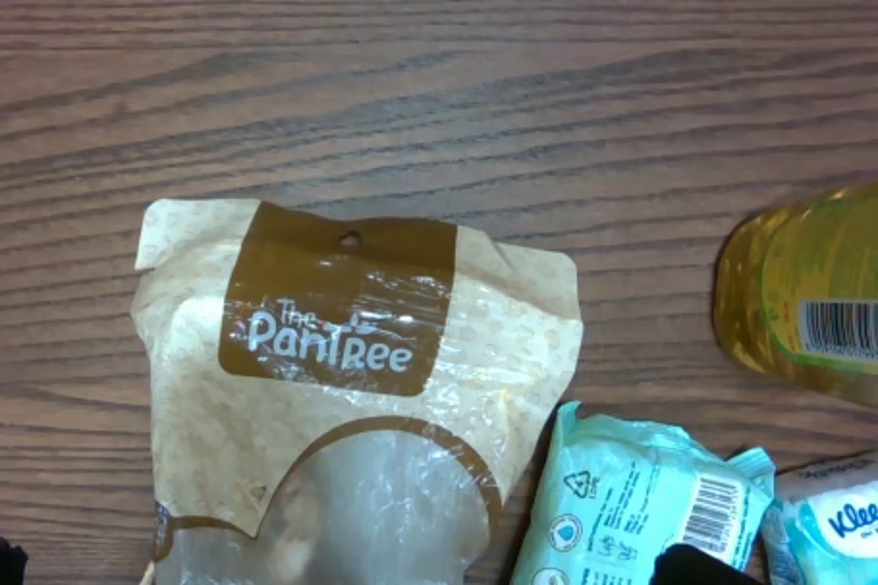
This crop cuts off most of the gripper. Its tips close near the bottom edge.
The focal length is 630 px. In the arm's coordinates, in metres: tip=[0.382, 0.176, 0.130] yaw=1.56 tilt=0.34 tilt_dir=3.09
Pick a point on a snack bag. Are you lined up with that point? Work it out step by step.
Snack bag: at (361, 344)
Where the gripper would land: (350, 420)
Offset right in the image ≈ 0.004 m
Offset up in the image ≈ 0.026 m
Image right, in the arm's axes = (cos(yaw), sin(yaw)) = (cos(1.56), sin(1.56)) = (0.011, 1.000)
Image up, in the arm's axes = (-sin(yaw), cos(yaw)) = (-1.000, 0.011)
Move = offset right × image right + offset up × image up = 0.004 × (0.011, 1.000) + 0.026 × (-1.000, 0.011) = (-0.026, 0.004) m
New position = tip + move = (0.382, 0.176) + (-0.026, 0.004) = (0.356, 0.180) m
Length of the move = √((-0.026)² + 0.004²) = 0.026 m
Lined up (within 0.02 m)? 0.026 ≥ 0.02, so no
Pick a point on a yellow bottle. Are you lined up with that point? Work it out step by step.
Yellow bottle: at (846, 282)
Where the gripper would land: (350, 420)
Offset right in the image ≈ 0.132 m
Offset up in the image ≈ 0.045 m
Image right, in the arm's axes = (cos(yaw), sin(yaw)) = (cos(1.56), sin(1.56)) = (0.011, 1.000)
Image up, in the arm's axes = (-sin(yaw), cos(yaw)) = (-1.000, 0.011)
Move = offset right × image right + offset up × image up = 0.132 × (0.011, 1.000) + 0.045 × (-1.000, 0.011) = (-0.044, 0.132) m
New position = tip + move = (0.382, 0.176) + (-0.044, 0.132) = (0.338, 0.308) m
Length of the move = √((-0.044)² + 0.132²) = 0.139 m
Lined up (within 0.02 m)? 0.139 ≥ 0.02, so no
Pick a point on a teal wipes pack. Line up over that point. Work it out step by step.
Teal wipes pack: at (639, 493)
Where the gripper would land: (350, 420)
Offset right in the image ≈ 0.098 m
Offset up in the image ≈ -0.026 m
Image right, in the arm's axes = (cos(yaw), sin(yaw)) = (cos(1.56), sin(1.56)) = (0.011, 1.000)
Image up, in the arm's axes = (-sin(yaw), cos(yaw)) = (-1.000, 0.011)
Move = offset right × image right + offset up × image up = 0.098 × (0.011, 1.000) + (-0.026) × (-1.000, 0.011) = (0.027, 0.098) m
New position = tip + move = (0.382, 0.176) + (0.027, 0.098) = (0.409, 0.274) m
Length of the move = √(0.027² + 0.098²) = 0.102 m
Lined up before the move (within 0.02 m)? 0.102 ≥ 0.02, so no
